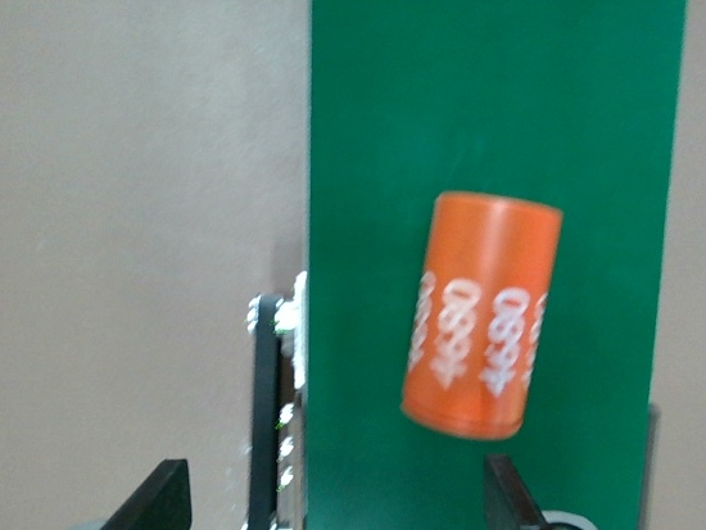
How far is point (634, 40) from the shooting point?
0.19 meters

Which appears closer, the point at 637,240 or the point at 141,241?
the point at 637,240

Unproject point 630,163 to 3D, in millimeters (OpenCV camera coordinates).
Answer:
(111, -41, 195)

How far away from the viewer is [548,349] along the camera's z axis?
0.663 ft

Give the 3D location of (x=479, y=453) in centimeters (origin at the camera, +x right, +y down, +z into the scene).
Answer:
(5.4, 8.0, 20.7)

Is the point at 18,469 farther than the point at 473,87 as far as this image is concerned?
Yes

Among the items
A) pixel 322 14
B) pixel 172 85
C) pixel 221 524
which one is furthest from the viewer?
pixel 221 524

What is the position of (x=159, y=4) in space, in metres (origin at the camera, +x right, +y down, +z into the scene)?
(-0.097, -0.130, 0.255)

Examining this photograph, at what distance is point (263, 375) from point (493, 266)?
4.50 inches

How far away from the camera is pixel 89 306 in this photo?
26.7 centimetres

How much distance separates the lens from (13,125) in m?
0.26

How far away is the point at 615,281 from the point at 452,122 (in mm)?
93

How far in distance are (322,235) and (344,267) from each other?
0.01 meters

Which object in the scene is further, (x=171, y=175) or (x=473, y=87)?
(x=171, y=175)

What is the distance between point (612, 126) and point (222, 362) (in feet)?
0.72

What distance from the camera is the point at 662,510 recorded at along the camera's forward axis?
0.934 feet

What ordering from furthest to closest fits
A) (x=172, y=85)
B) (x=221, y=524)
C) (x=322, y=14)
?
(x=221, y=524) > (x=172, y=85) > (x=322, y=14)

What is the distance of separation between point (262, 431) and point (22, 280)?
15.5 centimetres

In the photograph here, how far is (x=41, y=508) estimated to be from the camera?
0.28m

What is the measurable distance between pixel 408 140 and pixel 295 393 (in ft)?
0.37

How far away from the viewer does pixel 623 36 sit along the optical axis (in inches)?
7.53

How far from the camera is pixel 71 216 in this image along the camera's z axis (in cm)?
26.3

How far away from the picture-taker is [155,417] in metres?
0.27
